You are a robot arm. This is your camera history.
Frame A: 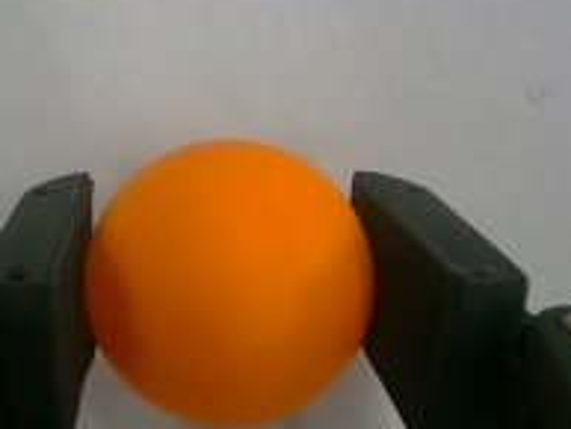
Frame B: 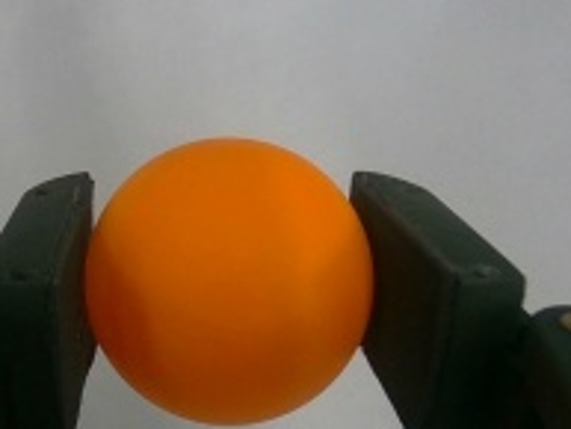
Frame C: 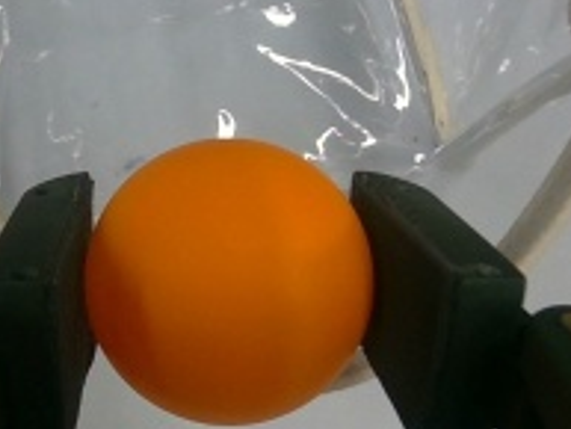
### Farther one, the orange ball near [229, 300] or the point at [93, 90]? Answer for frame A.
The point at [93, 90]

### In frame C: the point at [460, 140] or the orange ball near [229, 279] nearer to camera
The orange ball near [229, 279]

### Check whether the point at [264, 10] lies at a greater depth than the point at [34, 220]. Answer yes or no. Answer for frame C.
Yes

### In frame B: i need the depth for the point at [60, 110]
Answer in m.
0.212 m

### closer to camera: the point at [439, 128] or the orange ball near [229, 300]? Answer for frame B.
The orange ball near [229, 300]

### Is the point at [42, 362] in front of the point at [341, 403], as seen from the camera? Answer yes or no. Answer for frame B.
Yes

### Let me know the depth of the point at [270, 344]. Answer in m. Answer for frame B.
0.087 m

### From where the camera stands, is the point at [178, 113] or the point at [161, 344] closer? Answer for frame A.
The point at [161, 344]

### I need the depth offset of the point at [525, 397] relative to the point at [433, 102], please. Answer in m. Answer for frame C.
-0.256 m

